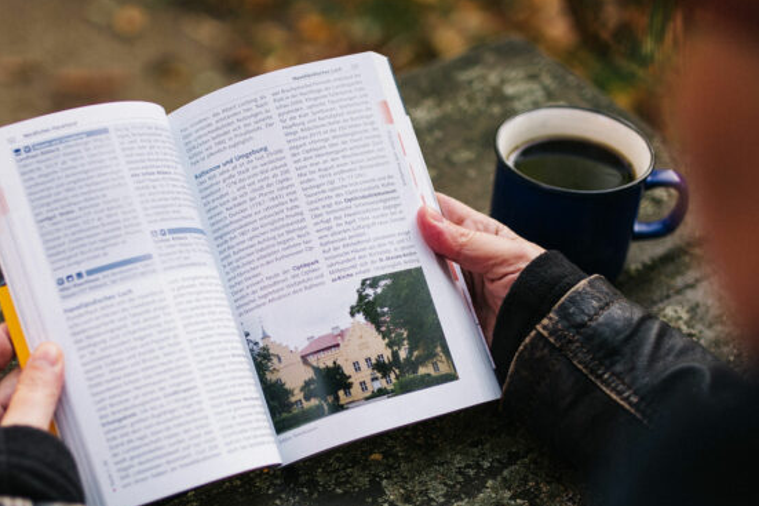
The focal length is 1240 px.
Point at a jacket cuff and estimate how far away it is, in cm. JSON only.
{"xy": [3, 469], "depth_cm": 54.8}
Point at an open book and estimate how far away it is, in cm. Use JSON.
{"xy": [227, 273], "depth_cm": 63.5}
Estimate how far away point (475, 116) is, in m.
0.852
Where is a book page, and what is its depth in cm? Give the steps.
Location: (334, 253)
Edges: (270, 73), (394, 426)
Size in pixels = sqrt((394 - 270)^2 + (426 - 73)^2) = 374 px
True size: about 19.2 cm
Depth = focal length * true size / size in pixels = 1240 * 19.2 / 374 = 63.7 cm
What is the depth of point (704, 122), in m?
0.440
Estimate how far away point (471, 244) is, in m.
0.637
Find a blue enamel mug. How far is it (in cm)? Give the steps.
Location: (580, 208)
Edges: (496, 149), (672, 230)
Size in pixels = sqrt((672 - 496)^2 + (230 - 149)^2) = 194 px
True size: about 10.5 cm
Depth = focal length * true size / size in pixels = 1240 * 10.5 / 194 = 67.1 cm
